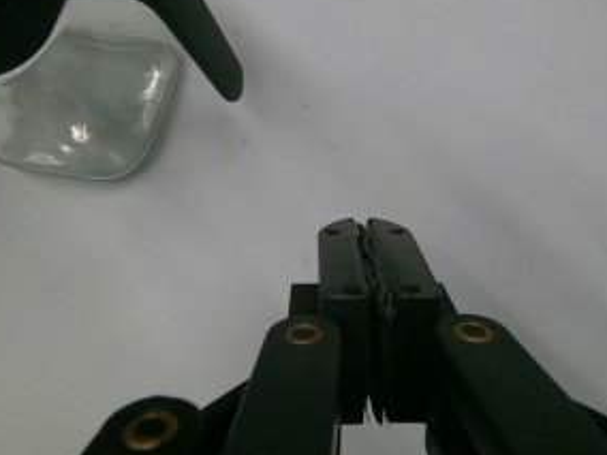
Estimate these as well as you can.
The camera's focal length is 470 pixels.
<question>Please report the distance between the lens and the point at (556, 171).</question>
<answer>Its depth is about 16.4 centimeters.</answer>
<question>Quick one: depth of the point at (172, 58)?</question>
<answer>Close to 20.1 centimeters.</answer>
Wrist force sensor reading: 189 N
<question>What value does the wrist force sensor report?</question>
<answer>It reports 189 N.</answer>
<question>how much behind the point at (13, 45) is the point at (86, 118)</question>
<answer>That's about 8.4 centimeters.</answer>
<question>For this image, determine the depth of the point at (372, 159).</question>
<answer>Somewhere near 17.4 centimeters.</answer>
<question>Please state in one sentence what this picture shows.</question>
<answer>The picture shows a black gripper with its jaws together above a plain pale surface, with a clear, glass-like object and black parts at the upper left.</answer>
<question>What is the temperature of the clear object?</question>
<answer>The photo does not allow me to tell its temperature.</answer>
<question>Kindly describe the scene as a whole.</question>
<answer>A black gripper with brass-coloured rings at its joints extends into view from the bottom, over a plain whitish-grey surface. At the upper left, partly out of view, there is a transparent object with rounded corners and bright reflections, accompanied by a dark rounded shape and a black tapered piece. The rest of the surface is largely empty, apart from a few faint marks and soft shadows.</answer>
